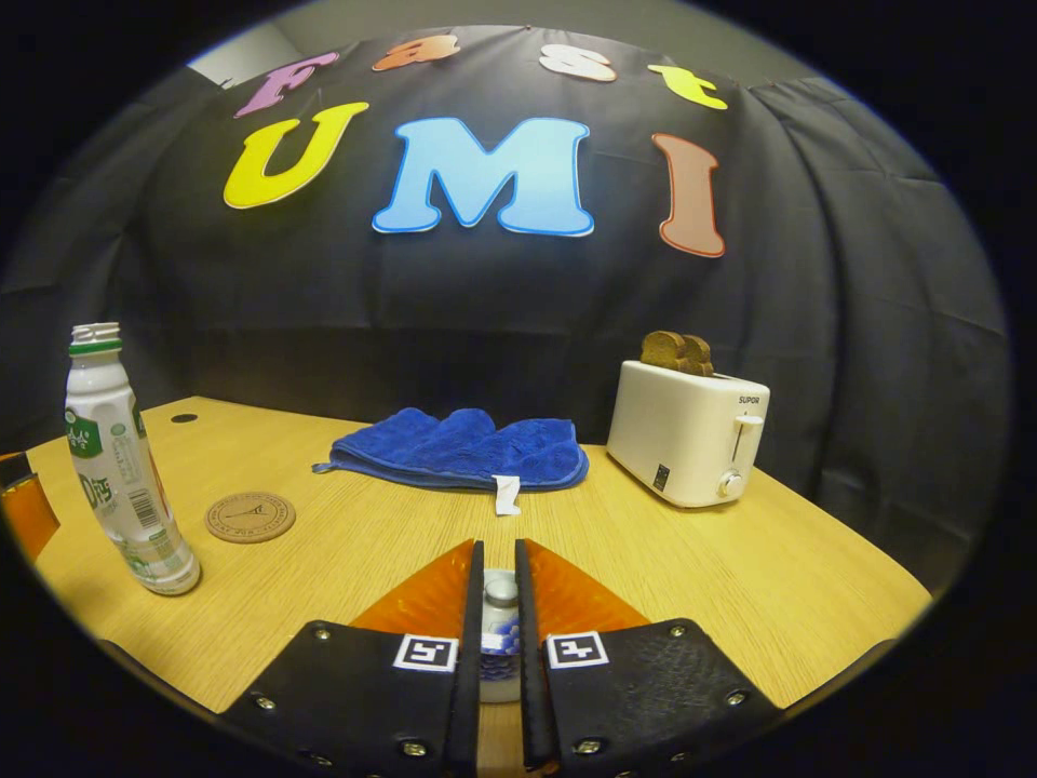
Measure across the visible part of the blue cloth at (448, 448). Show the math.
Physical size ≈ 28.6 cm
Endpoints: (332, 444), (583, 453)
Size in pixels = √((583 - 332)² + (453 - 444)²) = 251 px
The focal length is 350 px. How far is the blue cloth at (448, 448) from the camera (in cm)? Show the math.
Depth = focal length × physical size / size in pixels = 350 × 28.6 / 251 = 39.9 cm
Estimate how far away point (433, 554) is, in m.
0.23
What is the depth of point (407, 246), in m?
0.49
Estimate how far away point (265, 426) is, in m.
0.47
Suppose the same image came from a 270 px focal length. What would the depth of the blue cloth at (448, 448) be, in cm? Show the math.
Depth = focal length × physical size / size in pixels = 270 × 28.6 / 251 = 30.8 cm
